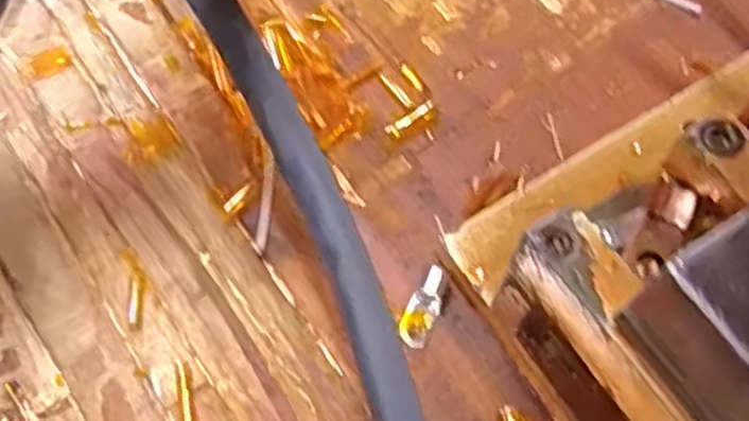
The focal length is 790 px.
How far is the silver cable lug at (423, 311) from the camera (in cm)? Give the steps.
Edge pixels: (444, 270), (405, 344)
Physical span: about 3.3 cm
Span in the image = sqrt((444 - 405)^2 + (344 - 270)^2) = 84 px
Distance = focal length * physical span / span in the image = 790 * 3.3 / 84 = 31.0 cm
